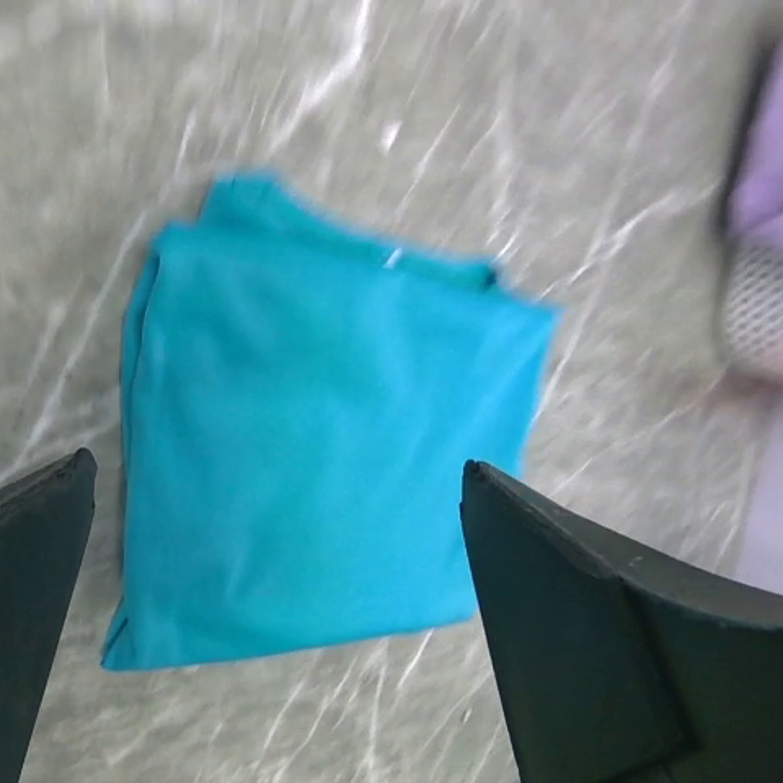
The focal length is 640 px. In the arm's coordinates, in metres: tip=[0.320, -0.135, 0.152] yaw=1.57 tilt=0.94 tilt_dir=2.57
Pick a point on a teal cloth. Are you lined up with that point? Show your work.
Teal cloth: at (320, 371)
Going straight down, the gripper lands at: (87, 399)
Error right in the image ≈ 0.100 m
Error up in the image ≈ 0.009 m
Image right, in the arm's axes = (cos(yaw), sin(yaw)) = (cos(1.57), sin(1.57)) = (0.001, 1.000)
Image up, in the arm's axes = (-sin(yaw), cos(yaw)) = (-1.000, 0.001)
Move = error right × image right + error up × image up = 0.100 × (0.001, 1.000) + 0.009 × (-1.000, 0.001) = (-0.009, 0.100) m
Goal = tip + move = (0.320, -0.135) + (-0.009, 0.100) = (0.311, -0.035) m
Distance to move = √((-0.009)² + 0.100²) = 0.100 m
Lined up (within 0.02 m)? 0.100 ≥ 0.02, so no
